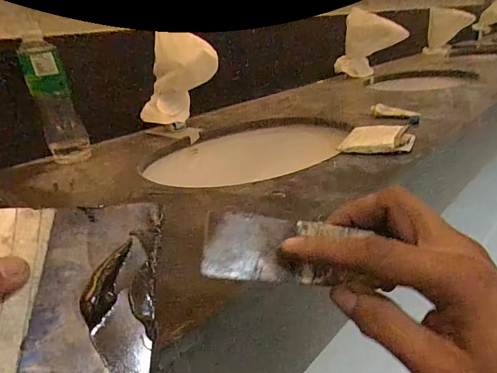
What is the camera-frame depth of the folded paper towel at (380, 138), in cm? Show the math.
Edges: (338, 144), (413, 140)
Real span parallel to the image plane ≈ 12.0 cm
Span in pixels = √((413 − 338)² + (144 − 140)²) = 75 px
Focal length ≈ 380 px
Depth = focal length × real span ÷ span in pixels = 380 × 12.0 ÷ 75 = 60.8 cm
